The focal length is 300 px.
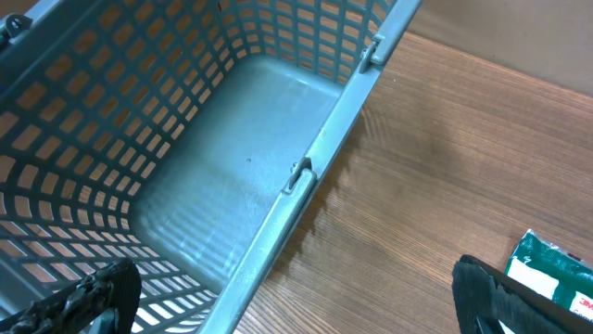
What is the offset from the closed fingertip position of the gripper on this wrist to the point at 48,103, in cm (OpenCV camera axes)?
(-24.6, -9.8, 20.0)

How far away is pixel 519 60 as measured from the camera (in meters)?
0.50

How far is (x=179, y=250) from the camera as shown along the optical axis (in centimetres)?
43.1

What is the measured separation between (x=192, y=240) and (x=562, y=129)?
59.2cm

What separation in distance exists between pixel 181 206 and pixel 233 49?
10.39 inches

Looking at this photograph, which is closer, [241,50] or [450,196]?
[450,196]

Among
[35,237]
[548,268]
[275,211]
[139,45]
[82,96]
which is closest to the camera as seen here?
[275,211]

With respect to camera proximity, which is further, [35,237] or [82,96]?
[82,96]

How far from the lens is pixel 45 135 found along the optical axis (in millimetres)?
304

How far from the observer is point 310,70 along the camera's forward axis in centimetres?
49.3

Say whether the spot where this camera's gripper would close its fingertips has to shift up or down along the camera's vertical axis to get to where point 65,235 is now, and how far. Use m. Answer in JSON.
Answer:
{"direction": "down", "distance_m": 0.040}

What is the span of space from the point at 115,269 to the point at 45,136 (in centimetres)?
31.7

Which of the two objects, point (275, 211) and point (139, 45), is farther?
point (139, 45)

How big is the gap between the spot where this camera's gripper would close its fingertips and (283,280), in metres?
0.35

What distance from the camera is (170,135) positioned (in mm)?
460

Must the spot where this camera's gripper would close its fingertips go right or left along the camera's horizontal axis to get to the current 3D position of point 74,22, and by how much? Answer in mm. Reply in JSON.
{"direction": "left", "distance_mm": 212}

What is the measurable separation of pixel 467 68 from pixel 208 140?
1.510 ft

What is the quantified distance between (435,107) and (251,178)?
32.5 cm

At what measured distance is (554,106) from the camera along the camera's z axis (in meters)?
0.48

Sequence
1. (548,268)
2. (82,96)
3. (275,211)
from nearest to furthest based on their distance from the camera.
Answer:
(275,211)
(82,96)
(548,268)

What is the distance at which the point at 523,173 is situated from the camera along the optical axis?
1.464 ft

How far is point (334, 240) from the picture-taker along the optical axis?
437 millimetres

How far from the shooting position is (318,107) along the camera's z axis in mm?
491

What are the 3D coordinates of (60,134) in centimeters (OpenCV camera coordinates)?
(-25.2, -3.6, 31.7)

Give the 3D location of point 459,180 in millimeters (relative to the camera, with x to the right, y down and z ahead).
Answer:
(243, 19, 452)

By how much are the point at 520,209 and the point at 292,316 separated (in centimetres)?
35.8

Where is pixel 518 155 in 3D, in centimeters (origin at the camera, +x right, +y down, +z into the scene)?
(33.8, -1.9, 45.7)
